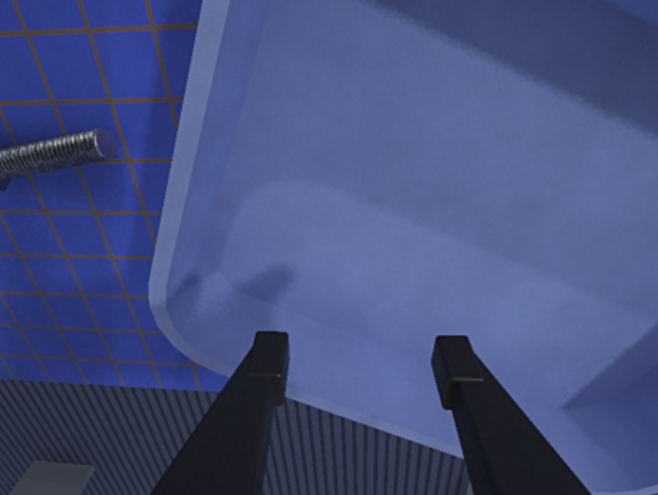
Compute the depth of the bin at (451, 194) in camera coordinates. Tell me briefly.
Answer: From where the picture was taken, the bin at (451, 194) is about 20.4 centimetres away.
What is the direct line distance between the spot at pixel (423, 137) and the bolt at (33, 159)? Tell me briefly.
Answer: Going straight from the spot at pixel (423, 137) to the bolt at (33, 159) covers 19.2 centimetres.
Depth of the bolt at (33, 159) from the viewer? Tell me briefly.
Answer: Along the camera's viewing axis, the bolt at (33, 159) is 20.0 centimetres out.
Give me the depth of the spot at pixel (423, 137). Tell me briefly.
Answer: The distance between the lens and the spot at pixel (423, 137) is 19.0 centimetres.
